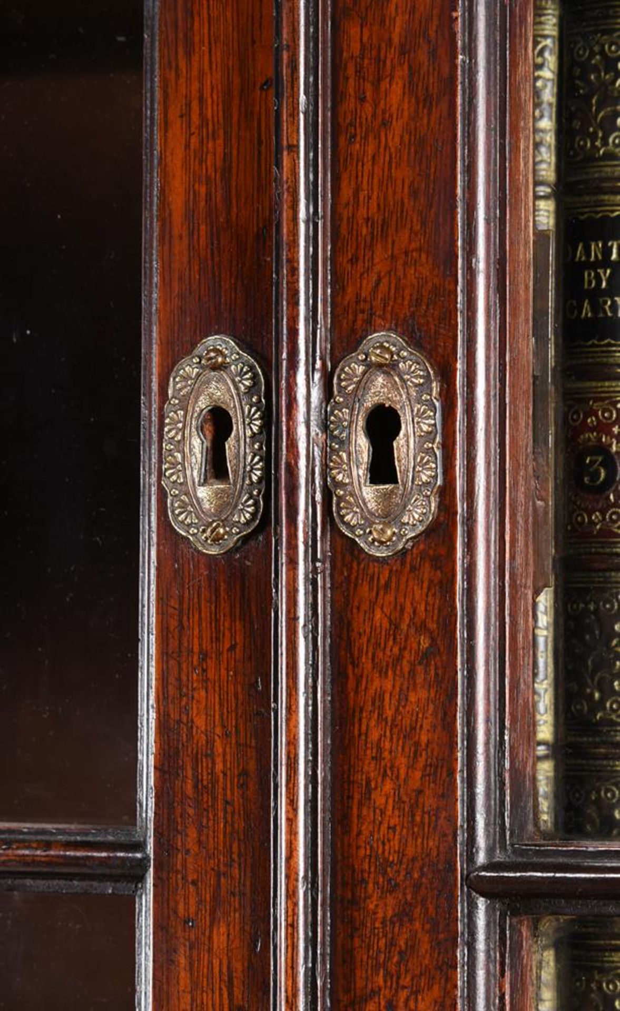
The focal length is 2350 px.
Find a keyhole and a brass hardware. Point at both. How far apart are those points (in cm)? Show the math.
Keyhole: pixel (382, 444), depth: about 55.6 cm
Brass hardware: pixel (384, 444), depth: about 55.6 cm
Difference across the image: about 0.0 cm
Depth difference = 55.6 - 55.6 = 0.0 cm
Straight-line distance = sqrt(difference across the image^2 + depth difference^2) = sqrt(0.0^2 + 0.0^2) = 0.0 cm
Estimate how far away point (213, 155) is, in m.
0.573
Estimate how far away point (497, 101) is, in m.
0.554
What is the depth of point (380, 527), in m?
0.550
